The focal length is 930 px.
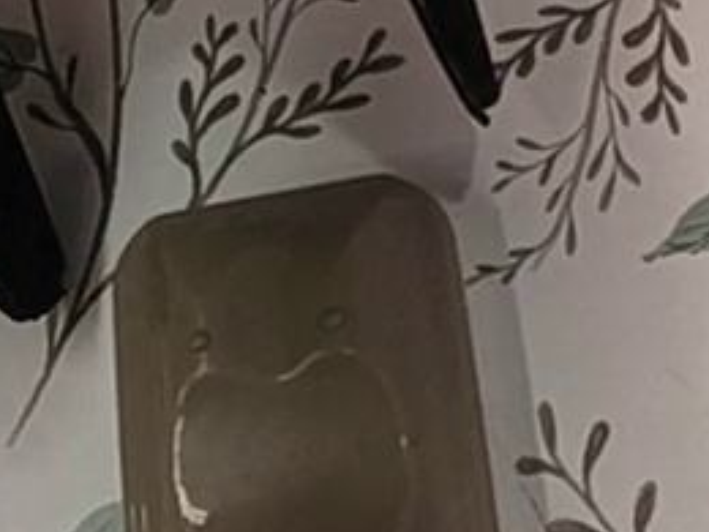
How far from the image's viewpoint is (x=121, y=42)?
0.164 m

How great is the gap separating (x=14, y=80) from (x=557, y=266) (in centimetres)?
10.5

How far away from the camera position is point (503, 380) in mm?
131

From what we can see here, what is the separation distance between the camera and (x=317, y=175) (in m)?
0.147

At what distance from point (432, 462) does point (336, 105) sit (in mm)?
66

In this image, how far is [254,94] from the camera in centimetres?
15.5

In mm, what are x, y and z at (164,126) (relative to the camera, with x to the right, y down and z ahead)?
(-32, -24, 156)

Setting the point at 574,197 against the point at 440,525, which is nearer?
the point at 440,525

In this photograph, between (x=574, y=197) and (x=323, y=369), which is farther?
(x=574, y=197)

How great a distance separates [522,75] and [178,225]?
61mm

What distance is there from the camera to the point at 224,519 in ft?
0.357

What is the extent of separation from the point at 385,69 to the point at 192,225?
0.152 ft

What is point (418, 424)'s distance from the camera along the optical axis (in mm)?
111

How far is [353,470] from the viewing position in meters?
0.109

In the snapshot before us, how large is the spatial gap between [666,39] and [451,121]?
39 mm

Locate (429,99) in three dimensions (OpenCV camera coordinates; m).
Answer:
(0.012, -0.027, 0.149)

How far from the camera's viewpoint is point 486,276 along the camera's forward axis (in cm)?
13.7

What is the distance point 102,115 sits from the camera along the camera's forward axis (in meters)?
0.159

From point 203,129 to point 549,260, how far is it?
0.061 meters

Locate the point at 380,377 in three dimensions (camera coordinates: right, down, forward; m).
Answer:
(0.003, 0.014, 0.113)
